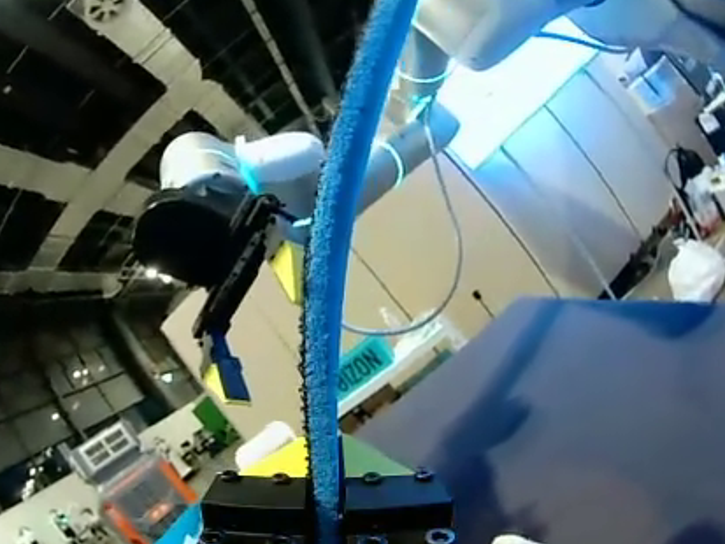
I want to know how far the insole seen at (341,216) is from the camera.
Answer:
The camera is 0.07 meters from the insole seen at (341,216).
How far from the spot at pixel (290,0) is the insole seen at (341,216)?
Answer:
5.58 meters or so.
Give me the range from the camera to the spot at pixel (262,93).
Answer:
It's 5.58 meters away.
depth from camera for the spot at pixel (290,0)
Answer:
Close to 4.07 meters.
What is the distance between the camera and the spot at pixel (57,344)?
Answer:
It's roughly 5.47 meters from the lens.
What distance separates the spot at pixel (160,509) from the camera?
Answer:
Approximately 2.24 meters.
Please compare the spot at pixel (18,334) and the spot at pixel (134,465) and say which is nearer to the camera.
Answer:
The spot at pixel (134,465), I think.
